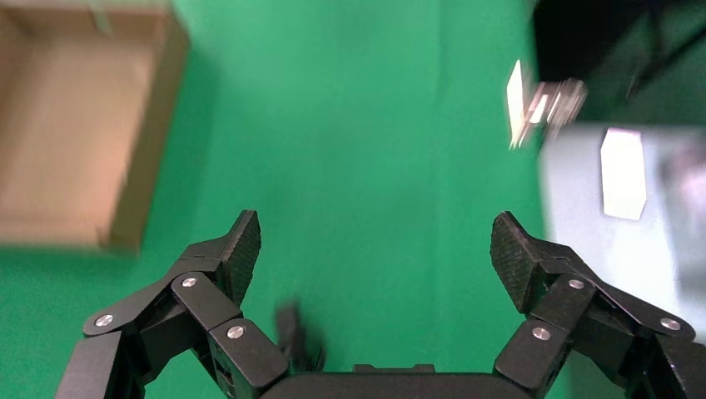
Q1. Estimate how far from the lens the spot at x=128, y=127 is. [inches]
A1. 13.9 inches

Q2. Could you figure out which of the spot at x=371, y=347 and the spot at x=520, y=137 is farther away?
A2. the spot at x=520, y=137

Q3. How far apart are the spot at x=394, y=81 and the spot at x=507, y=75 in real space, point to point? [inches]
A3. 4.7 inches

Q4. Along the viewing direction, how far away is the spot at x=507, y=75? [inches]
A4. 14.7 inches

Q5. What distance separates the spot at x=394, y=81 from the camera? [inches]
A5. 14.6 inches

